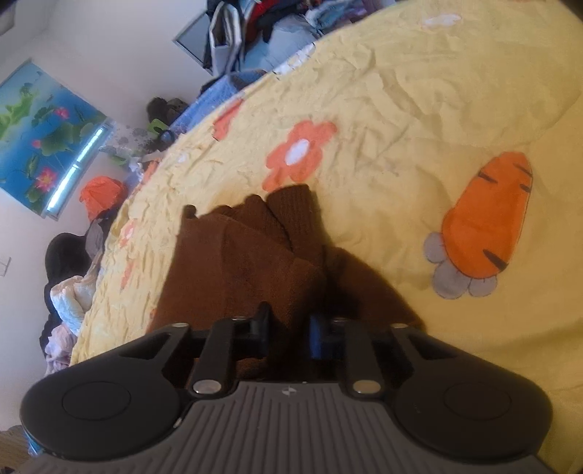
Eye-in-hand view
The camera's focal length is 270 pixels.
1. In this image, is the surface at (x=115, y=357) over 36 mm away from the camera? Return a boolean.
True
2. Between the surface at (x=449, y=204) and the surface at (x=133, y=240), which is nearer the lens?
The surface at (x=449, y=204)
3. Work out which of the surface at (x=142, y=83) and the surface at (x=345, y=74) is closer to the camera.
The surface at (x=345, y=74)
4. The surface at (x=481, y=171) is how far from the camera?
132 mm
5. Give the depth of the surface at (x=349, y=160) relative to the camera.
216 mm
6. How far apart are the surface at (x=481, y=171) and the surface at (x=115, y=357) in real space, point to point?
199 mm
